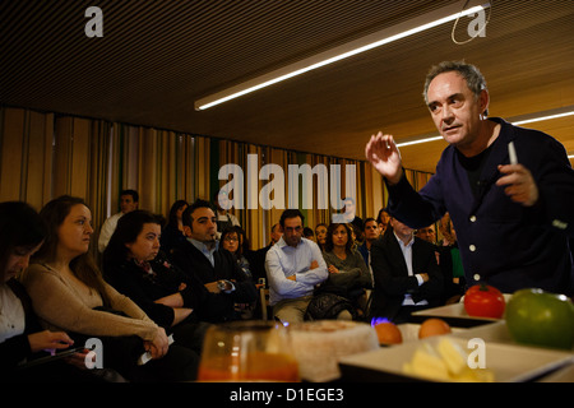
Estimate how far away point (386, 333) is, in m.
0.87
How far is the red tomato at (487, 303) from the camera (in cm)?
98.7
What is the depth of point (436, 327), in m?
0.85
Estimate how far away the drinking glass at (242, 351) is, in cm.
64.4
